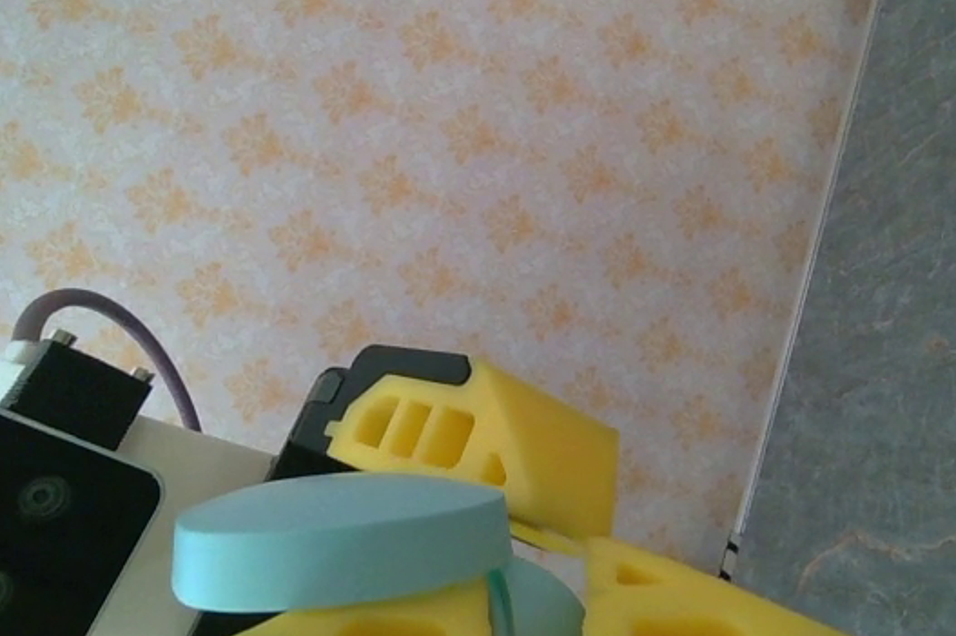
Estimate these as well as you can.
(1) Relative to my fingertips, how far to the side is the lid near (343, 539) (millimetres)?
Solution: That's 20 mm left.
